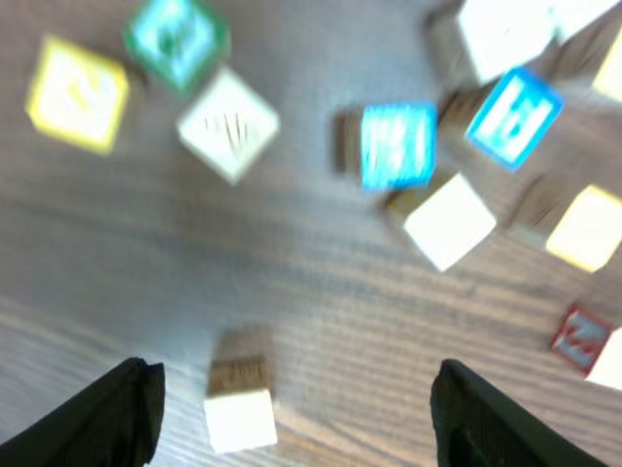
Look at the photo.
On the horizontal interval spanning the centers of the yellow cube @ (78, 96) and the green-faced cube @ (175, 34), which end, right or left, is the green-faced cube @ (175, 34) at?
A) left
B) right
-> B) right
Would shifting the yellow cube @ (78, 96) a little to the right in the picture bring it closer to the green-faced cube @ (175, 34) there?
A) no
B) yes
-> B) yes
